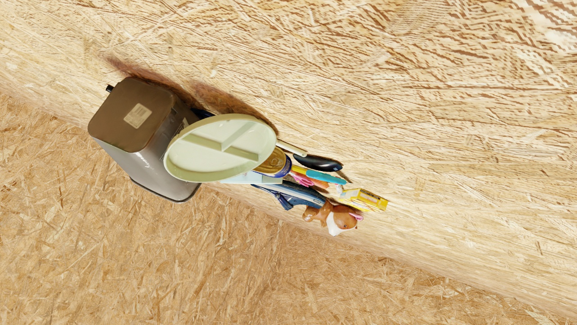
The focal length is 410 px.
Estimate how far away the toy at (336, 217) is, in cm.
142.5
